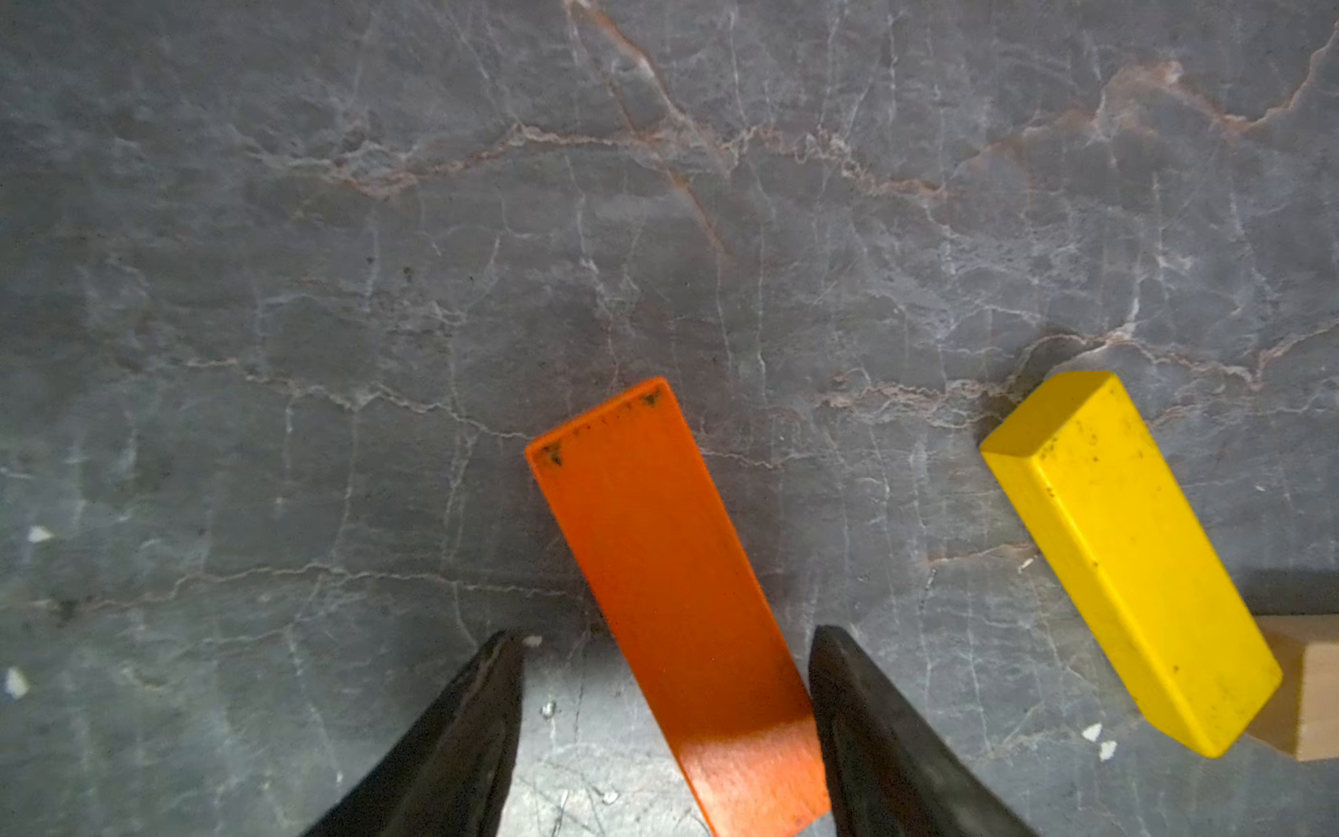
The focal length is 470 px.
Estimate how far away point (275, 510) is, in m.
0.085
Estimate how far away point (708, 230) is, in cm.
9.8
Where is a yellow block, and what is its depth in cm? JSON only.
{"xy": [1071, 455], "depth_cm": 10.1}
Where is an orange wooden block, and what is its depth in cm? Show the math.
Position in the image: (621, 469)
Edge pixels: (624, 655), (760, 588)
Size in the image = √((760 - 624)² + (655 - 588)²) = 152 px
True size ≈ 2.7 cm
Distance = focal length · true size / size in the image = 470 · 2.7 / 152 = 8.3 cm
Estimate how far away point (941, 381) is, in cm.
11.0
